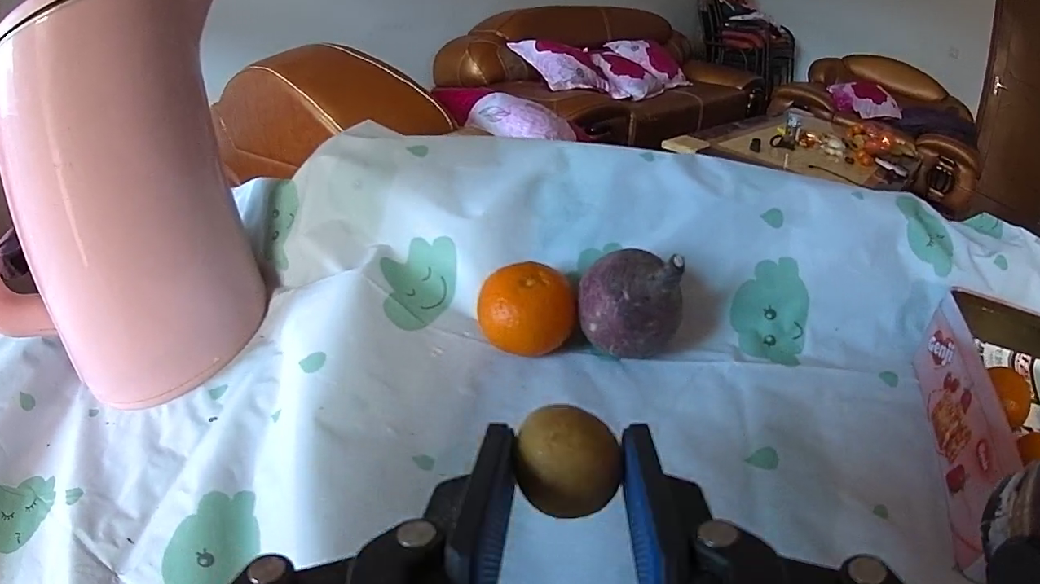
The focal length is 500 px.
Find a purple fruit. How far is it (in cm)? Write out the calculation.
Location: (628, 296)
Opposite edges: (627, 358), (633, 249)
Span in pixels = √((633 − 627)² + (358 − 249)²) = 109 px
True span ≈ 4.9 cm
Distance from the camera = focal length × true span ÷ span in pixels = 500 × 4.9 ÷ 109 = 22.5 cm
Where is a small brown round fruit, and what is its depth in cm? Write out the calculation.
Location: (570, 457)
Opposite edges: (515, 461), (620, 461)
Span in pixels = 620 − 515 = 105 px
True span ≈ 2.4 cm
Distance from the camera = focal length × true span ÷ span in pixels = 500 × 2.4 ÷ 105 = 11.4 cm
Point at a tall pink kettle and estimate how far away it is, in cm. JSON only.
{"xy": [148, 262], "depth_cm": 17.6}
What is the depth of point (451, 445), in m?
0.19
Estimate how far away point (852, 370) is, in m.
0.23
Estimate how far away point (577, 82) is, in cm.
215.6
